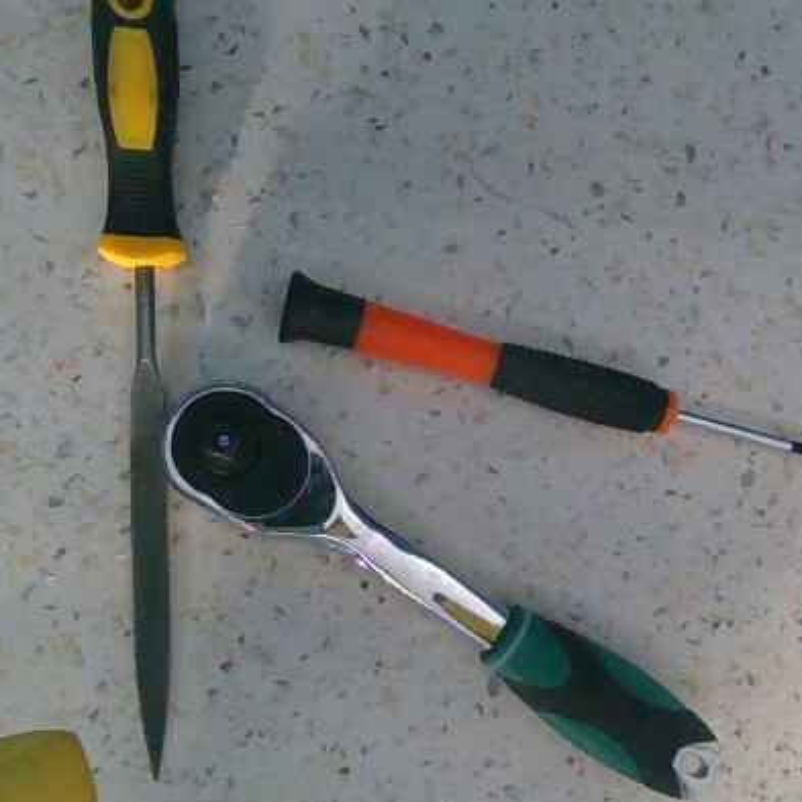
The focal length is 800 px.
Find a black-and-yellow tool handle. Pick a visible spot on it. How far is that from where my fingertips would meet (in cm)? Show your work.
Where the fingertips would meet: at (484, 780), depth ≈ 9.3 cm
Black-and-yellow tool handle: at (135, 35), depth ≈ 15.4 cm
Ahead = object depth − fingertip depth = 15.4 − 9.3 = 6.1 cm
Right of the fingertips ≈ -6.7 cm
Down from the fingertips ≈ -12.3 cm
Total distance = √(ahead² + right² + down²) = √(6.1² + (-6.7)² + (-12.3)²) = 15.3 cm
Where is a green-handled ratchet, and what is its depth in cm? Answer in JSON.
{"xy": [239, 458], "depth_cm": 16.6}
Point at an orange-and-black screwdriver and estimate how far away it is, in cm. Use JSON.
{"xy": [592, 392], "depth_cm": 18.7}
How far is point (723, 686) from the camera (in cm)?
21.2
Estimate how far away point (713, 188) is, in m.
0.199
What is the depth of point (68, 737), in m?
0.091
